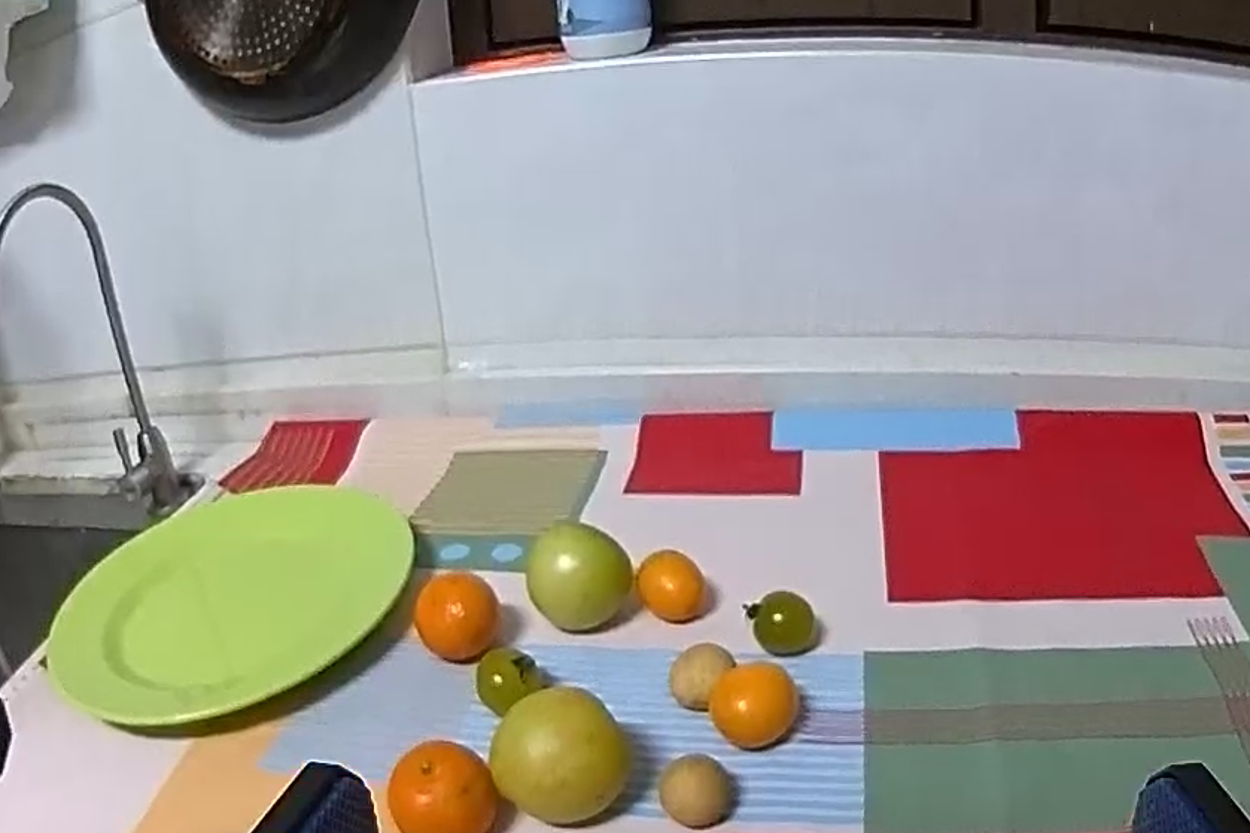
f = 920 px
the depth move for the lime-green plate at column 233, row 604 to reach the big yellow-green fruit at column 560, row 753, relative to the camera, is closer
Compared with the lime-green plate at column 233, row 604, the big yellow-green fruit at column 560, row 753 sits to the right in the photo.
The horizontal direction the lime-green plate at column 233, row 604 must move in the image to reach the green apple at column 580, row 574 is right.
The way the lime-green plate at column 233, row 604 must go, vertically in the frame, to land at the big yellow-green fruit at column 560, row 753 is down.
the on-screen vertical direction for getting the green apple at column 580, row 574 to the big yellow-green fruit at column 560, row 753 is down
